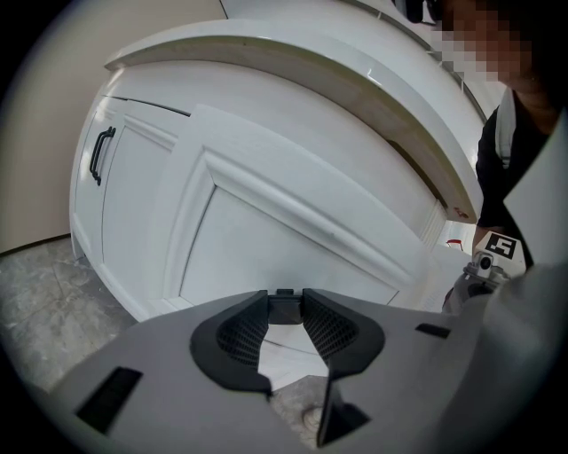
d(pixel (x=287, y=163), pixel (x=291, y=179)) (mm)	13
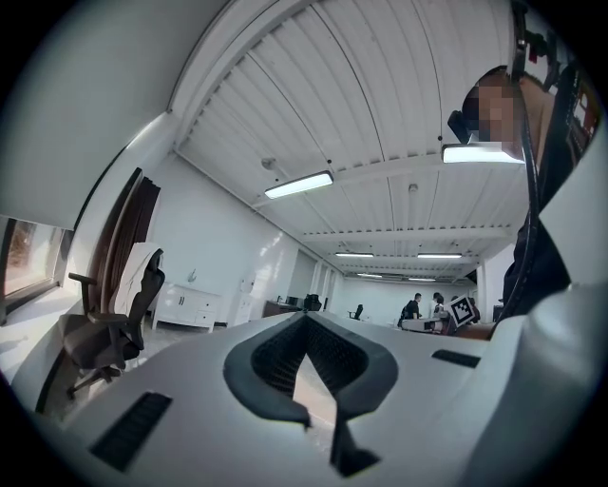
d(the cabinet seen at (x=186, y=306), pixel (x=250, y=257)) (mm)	1797
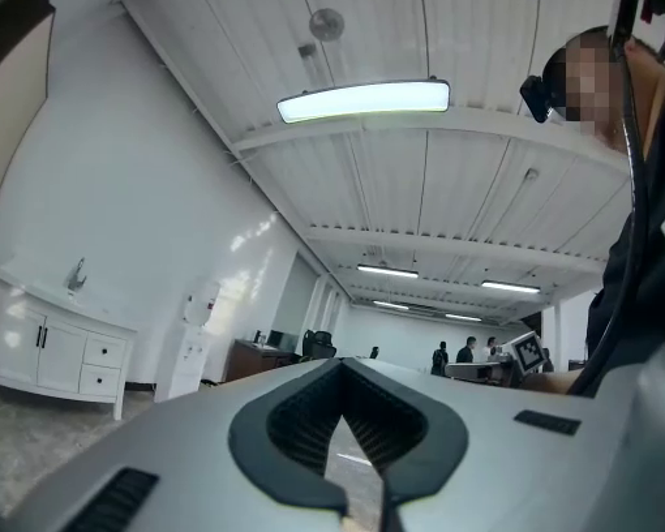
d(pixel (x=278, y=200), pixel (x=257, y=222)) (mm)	474
